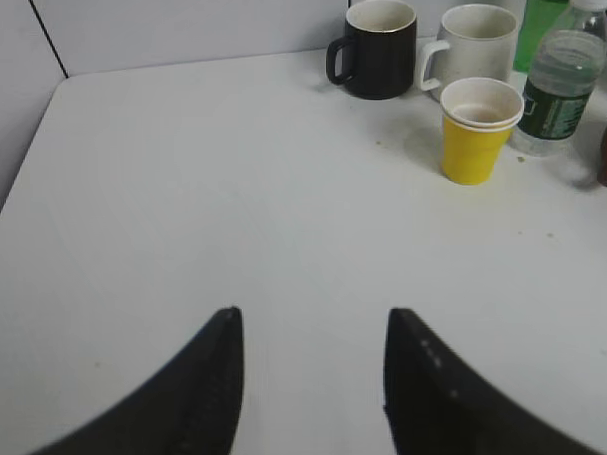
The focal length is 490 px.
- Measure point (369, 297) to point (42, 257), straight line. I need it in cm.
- I'd say 29.8 centimetres.
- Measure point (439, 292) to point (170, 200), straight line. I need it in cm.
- I'd say 27.2 centimetres.
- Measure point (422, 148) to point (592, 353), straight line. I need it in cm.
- I'd say 25.5 centimetres.
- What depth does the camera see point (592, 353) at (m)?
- The depth is 0.367 metres.
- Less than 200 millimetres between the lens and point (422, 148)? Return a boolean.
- False
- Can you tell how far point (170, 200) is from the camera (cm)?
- Roughly 49.4 centimetres from the viewpoint.
